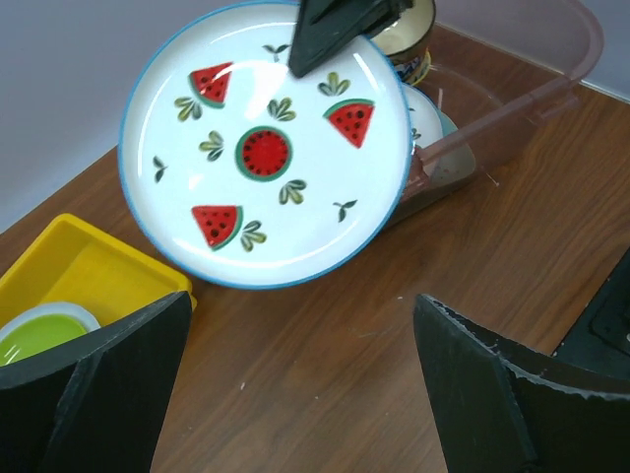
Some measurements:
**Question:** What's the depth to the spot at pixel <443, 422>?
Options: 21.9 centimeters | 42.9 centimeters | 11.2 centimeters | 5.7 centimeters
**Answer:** 11.2 centimeters

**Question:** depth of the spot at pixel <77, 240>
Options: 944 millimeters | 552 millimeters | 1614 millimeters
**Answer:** 552 millimeters

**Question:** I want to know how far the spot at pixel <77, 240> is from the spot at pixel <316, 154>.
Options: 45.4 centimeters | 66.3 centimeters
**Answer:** 45.4 centimeters

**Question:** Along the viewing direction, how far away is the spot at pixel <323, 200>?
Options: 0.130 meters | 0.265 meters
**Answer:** 0.265 meters

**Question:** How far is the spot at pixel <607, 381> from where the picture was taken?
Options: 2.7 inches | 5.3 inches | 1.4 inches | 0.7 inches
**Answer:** 2.7 inches

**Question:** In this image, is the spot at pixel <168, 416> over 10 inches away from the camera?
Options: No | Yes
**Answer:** Yes

